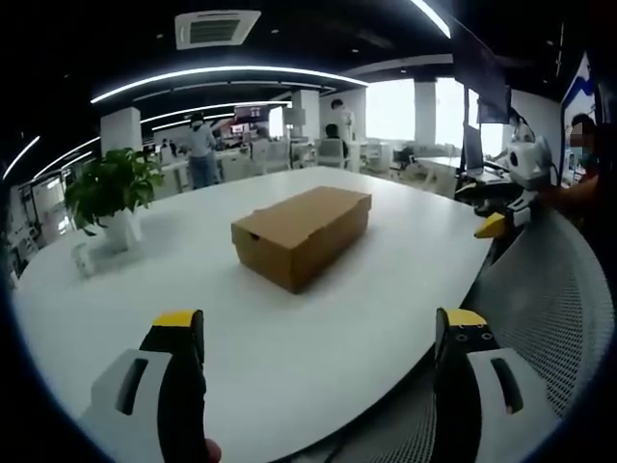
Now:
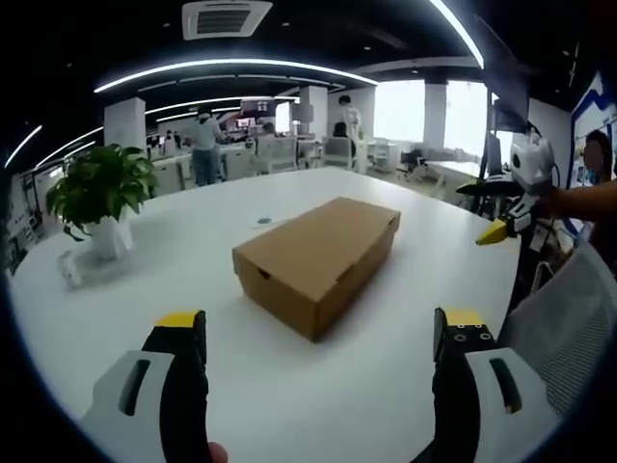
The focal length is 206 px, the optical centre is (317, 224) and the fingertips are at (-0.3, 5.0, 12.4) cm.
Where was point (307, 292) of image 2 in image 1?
[284, 244]
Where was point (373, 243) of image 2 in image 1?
[343, 215]
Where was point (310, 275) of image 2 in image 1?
[289, 234]
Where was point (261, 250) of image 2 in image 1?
[253, 222]
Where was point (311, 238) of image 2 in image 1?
[293, 213]
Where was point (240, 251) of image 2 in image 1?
[237, 224]
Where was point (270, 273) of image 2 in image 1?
[259, 235]
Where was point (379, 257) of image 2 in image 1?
[353, 229]
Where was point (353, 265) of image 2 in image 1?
[323, 228]
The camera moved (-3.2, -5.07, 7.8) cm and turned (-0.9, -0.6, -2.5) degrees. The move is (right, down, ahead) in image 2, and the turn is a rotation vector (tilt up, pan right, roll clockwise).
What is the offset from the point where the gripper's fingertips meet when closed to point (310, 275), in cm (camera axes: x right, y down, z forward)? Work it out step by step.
Match in image 1: (289, 234)
Lens distortion: small
Corrected for the turn = (289, 234) rotated by (0.9, 0.6, 2.5) degrees = (291, 230)
Disparity in y = 230 - 275 = -45 px
Pixels from centre = 230 - 224 = 6 px
Depth = (focal length · move down - pixels from centre · move ahead) / disparity = (206 · (-5.07) - 6 · 7.8) / (-45) = (-1044.42 - 46.8) / (-45) = -1091.22 / (-45) = 24.2 cm
Right of the camera = (x - centre x) · depth / focal length = (310 - 317) · 24.2 / 206 = -0.8 cm
Down from the camera = (y - centre y) · depth / focal length = (275 - 224) · 24.2 / 206 = 6.0 cm
From the fingertips = (right, down, depth) - fingertips = (-0.8, 6.0, 24.2) - (-0.3, 5.0, 12.4) = (-0.5, 1.0, 11.8) cm
Would the fingertips close on that exact spot? no
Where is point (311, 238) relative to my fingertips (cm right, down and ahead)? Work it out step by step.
Match in image 1: (293, 213)
Lens distortion: small
Corrected for the turn = (293, 213) rotated by (0.9, 0.6, 2.5) degrees = (296, 209)
Disparity in y = 209 - 238 = -29 px
Pixels from centre = 209 - 224 = -15 px
Depth = (focal length · move down - pixels from centre · move ahead) / disparity = (206 · (-5.07) - (-15) · 7.8) / (-29) = (-1044.42 - (-117)) / (-29) = -927.42 / (-29) = 32.0 cm
Right of the camera = (x - centre x) · depth / focal length = (311 - 317) · 32.0 / 206 = -0.9 cm
Down from the camera = (y - centre y) · depth / focal length = (238 - 224) · 32.0 / 206 = 2.2 cm
From the fingertips = (right, down, depth) - fingertips = (-0.9, 2.2, 32.0) - (-0.3, 5.0, 12.4) = (-0.6, -2.8, 19.6) cm
Would the fingertips close on that exact spot? no
